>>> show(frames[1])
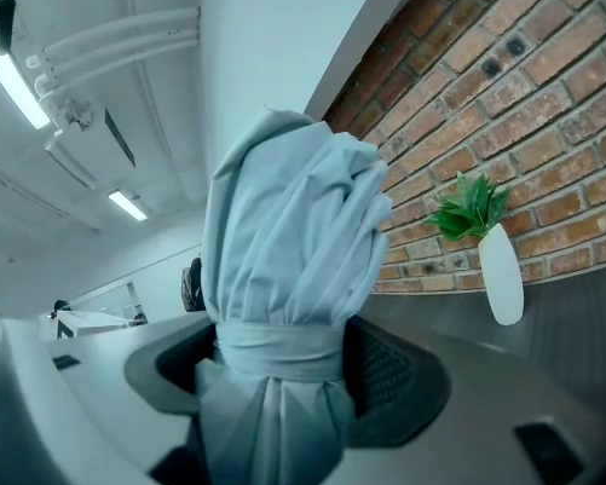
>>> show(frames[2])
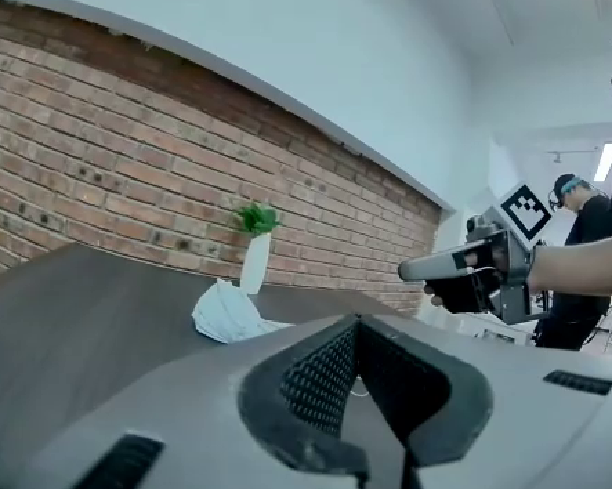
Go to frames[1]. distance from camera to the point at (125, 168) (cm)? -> 162.1 centimeters
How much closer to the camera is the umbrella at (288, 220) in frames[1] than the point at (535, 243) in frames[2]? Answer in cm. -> 5.8 centimeters
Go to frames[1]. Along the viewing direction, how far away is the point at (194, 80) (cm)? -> 128.0 centimeters
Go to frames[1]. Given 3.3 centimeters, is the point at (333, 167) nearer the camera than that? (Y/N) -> N
